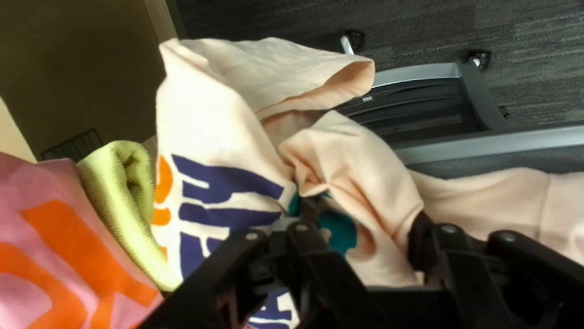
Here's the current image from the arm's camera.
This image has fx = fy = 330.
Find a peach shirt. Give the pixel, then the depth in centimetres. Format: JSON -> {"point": [356, 151], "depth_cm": 14.4}
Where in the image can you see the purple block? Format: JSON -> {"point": null}
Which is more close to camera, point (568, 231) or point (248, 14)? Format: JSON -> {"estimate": "point (568, 231)"}
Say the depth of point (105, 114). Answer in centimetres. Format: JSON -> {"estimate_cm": 42.8}
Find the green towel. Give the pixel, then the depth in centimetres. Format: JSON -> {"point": [119, 192], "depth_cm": 19.6}
